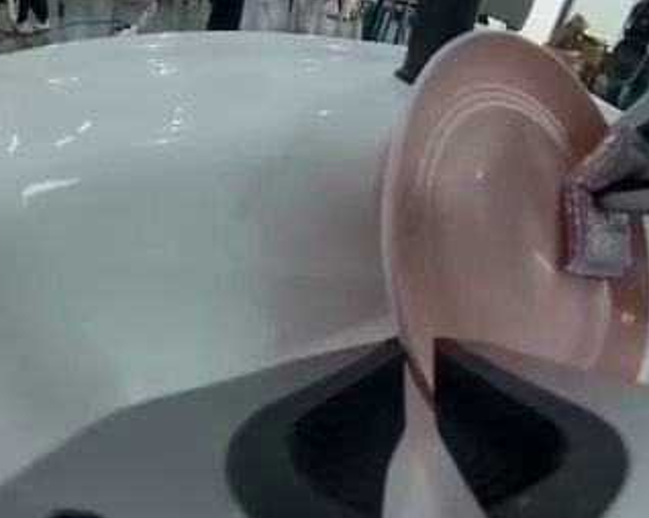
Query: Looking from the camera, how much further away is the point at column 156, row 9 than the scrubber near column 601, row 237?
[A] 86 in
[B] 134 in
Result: A
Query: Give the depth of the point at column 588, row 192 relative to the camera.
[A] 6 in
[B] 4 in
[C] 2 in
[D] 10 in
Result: A
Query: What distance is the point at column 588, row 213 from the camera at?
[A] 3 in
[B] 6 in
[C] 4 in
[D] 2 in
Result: B
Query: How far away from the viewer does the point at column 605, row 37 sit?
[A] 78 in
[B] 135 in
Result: A
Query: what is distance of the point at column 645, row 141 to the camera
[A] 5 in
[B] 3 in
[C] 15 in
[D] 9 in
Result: A
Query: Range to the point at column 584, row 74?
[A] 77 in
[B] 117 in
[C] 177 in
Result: A
